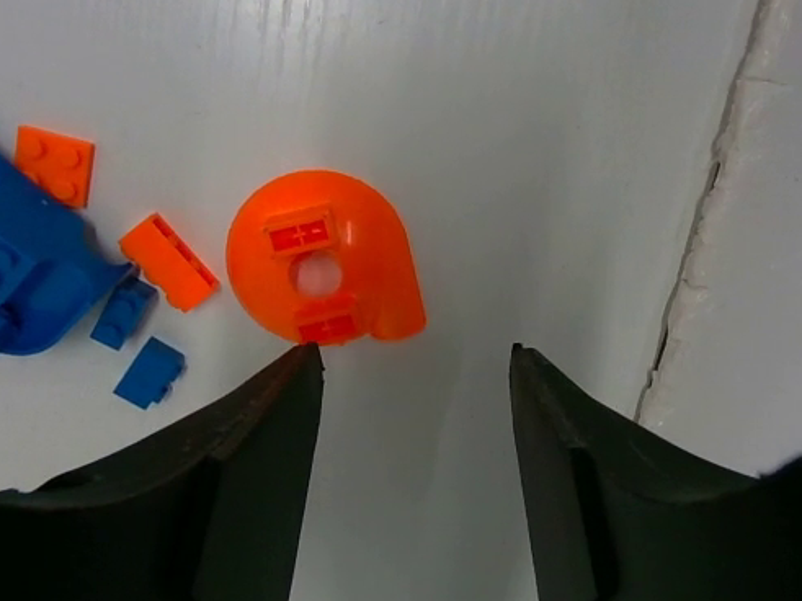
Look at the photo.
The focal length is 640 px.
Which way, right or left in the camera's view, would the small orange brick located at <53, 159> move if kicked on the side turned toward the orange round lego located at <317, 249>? Left
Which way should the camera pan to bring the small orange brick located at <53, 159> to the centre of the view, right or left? Left
